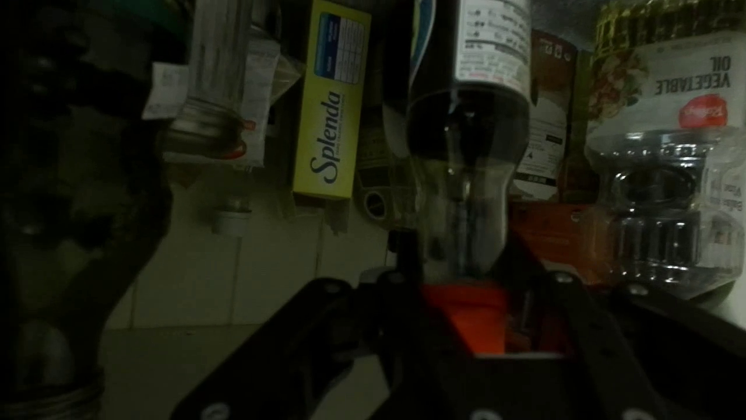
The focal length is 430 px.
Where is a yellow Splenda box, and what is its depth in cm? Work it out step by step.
Location: (332, 104)
Opposite edges: (301, 98), (361, 105)
Size in pixels = √((361 − 301)² + (105 − 98)²) = 60 px
Real size ≈ 4.7 cm
Depth = focal length × real size / size in pixels = 430 × 4.7 / 60 = 33.7 cm
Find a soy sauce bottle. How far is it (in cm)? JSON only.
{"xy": [466, 128], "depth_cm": 14.3}
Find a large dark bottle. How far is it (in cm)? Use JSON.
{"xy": [64, 192], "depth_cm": 10.9}
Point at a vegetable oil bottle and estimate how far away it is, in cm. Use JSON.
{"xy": [664, 192], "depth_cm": 25.5}
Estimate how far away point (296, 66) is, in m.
0.287
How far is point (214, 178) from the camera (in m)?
0.363
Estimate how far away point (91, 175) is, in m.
0.112
